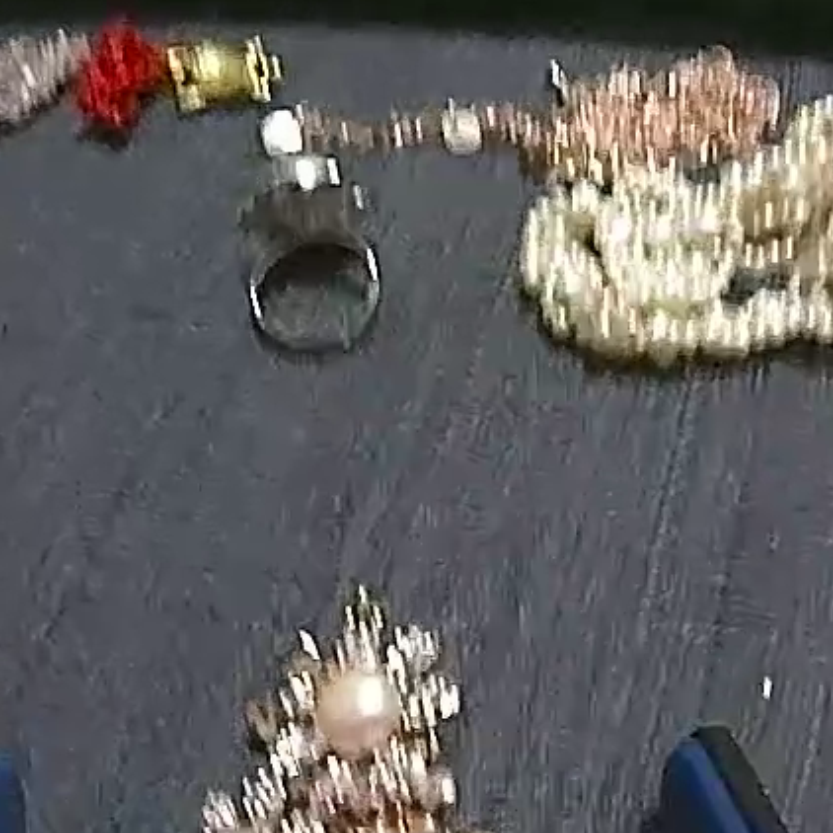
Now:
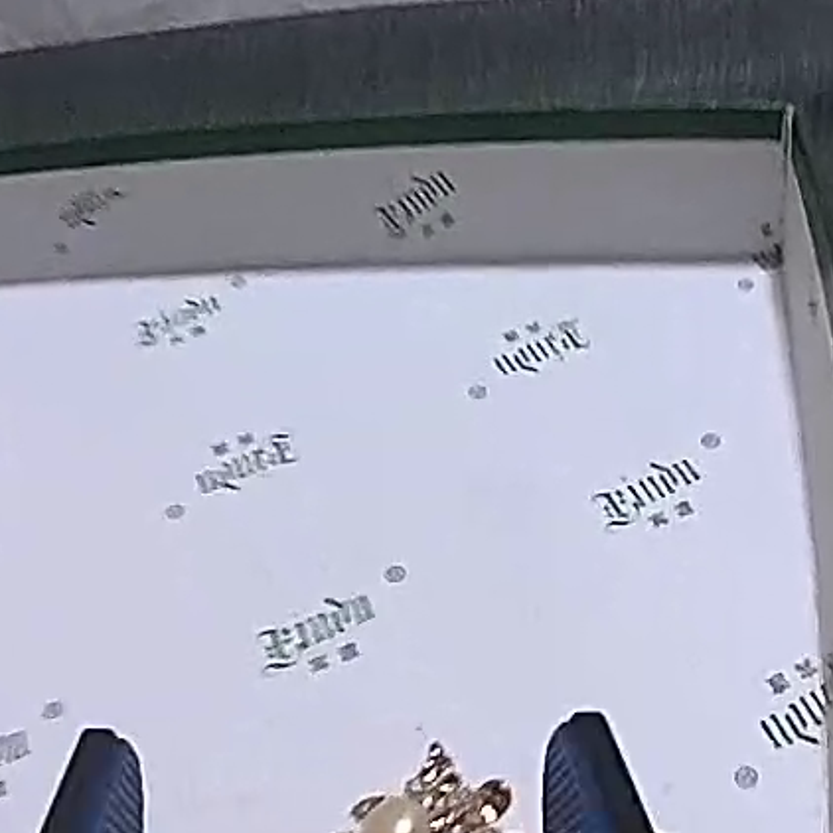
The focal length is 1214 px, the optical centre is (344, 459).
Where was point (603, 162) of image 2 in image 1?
out of view
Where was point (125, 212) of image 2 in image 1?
out of view
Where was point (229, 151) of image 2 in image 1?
out of view
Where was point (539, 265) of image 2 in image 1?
out of view
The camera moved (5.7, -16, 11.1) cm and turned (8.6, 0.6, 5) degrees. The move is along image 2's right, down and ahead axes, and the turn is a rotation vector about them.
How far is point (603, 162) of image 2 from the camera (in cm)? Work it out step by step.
In image 1: out of view, so can't triangulate
Estimated depth ≈ 22.7 cm
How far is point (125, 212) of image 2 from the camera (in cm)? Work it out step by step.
In image 1: out of view, so can't triangulate
Estimated depth ≈ 25.7 cm
